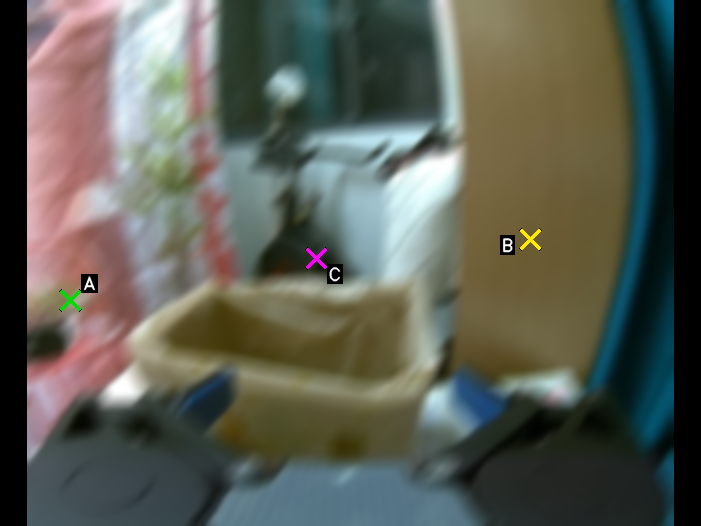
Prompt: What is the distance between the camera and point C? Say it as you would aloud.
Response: four feet

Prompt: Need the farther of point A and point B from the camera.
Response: point A

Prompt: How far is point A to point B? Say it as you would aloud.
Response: four feet

